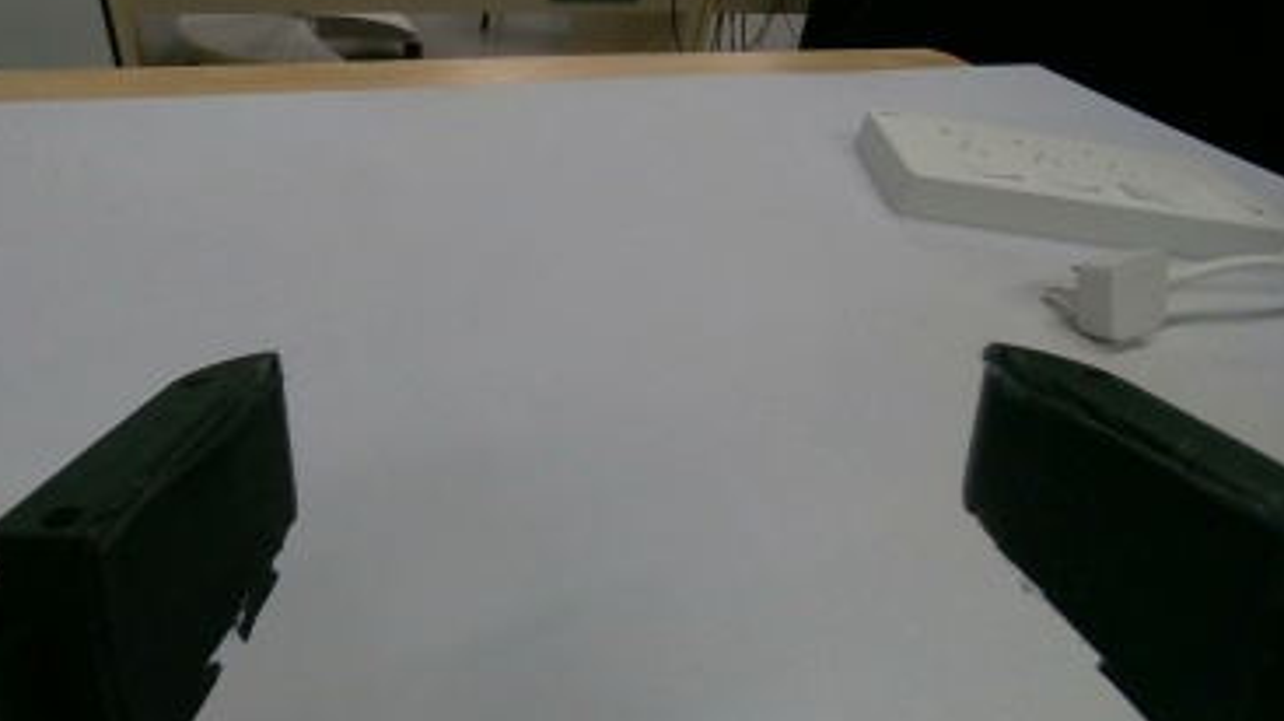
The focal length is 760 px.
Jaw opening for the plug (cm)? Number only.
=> 4.2
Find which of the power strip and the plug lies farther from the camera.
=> power strip
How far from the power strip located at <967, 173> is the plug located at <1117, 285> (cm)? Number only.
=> 10.3
